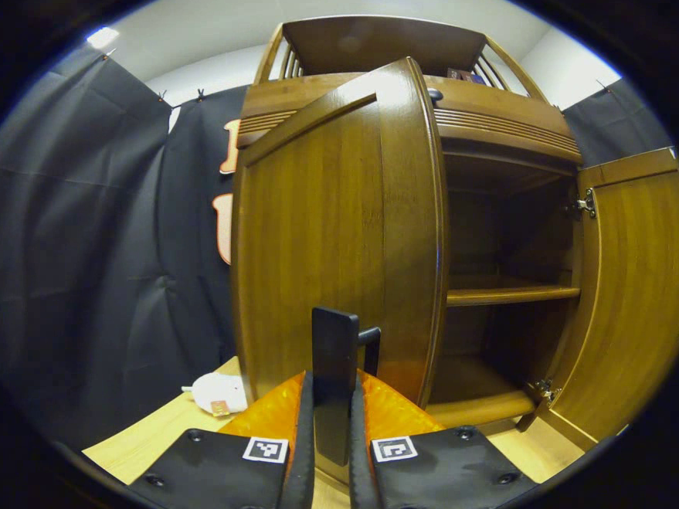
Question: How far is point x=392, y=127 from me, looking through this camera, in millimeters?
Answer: Roughly 144 mm from the viewpoint.

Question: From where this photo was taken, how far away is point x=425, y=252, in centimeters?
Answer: Looks like 13.2 cm.

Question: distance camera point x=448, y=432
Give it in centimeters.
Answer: Estimated at 6.1 cm.

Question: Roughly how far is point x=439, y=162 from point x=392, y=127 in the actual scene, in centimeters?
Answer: About 4.6 cm.

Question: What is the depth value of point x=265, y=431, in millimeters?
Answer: Roughly 68 mm from the viewpoint.

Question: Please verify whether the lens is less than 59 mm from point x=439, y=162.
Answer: No

